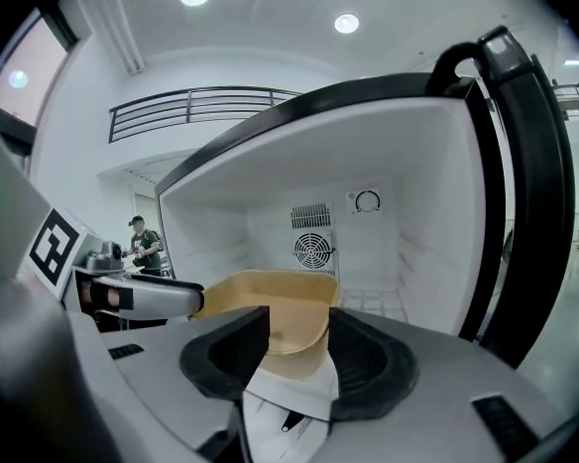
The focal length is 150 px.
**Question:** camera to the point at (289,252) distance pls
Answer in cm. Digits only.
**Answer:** 35.6

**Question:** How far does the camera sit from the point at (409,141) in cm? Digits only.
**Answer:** 9.5

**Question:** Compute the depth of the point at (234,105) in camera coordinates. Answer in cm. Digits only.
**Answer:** 210.9

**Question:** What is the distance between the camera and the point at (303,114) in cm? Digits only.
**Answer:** 8.9

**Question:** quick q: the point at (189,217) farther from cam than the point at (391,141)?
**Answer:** Yes

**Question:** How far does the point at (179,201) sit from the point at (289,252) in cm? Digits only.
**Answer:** 25.2

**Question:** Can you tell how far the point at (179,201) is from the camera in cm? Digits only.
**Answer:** 23.0

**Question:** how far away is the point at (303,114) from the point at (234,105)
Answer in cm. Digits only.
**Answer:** 308.1

